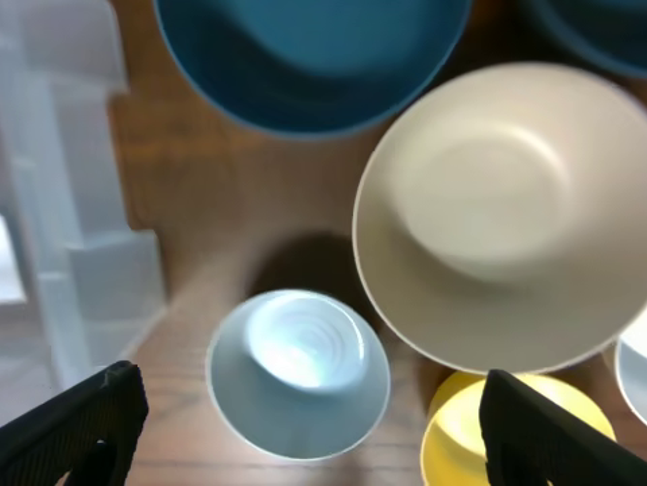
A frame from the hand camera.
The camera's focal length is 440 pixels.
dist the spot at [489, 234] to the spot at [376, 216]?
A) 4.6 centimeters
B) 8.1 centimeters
B
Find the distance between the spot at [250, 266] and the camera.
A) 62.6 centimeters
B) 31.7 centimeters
B
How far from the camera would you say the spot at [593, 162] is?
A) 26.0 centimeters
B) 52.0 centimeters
A
